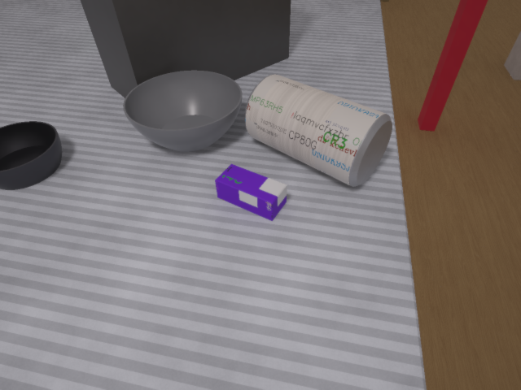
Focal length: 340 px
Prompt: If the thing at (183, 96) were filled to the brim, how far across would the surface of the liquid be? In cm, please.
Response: 11.3

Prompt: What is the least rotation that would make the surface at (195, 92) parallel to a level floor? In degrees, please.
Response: 58

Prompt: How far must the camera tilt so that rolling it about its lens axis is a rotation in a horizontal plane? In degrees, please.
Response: 45

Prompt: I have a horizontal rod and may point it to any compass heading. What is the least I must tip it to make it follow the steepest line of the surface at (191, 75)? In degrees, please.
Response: 78

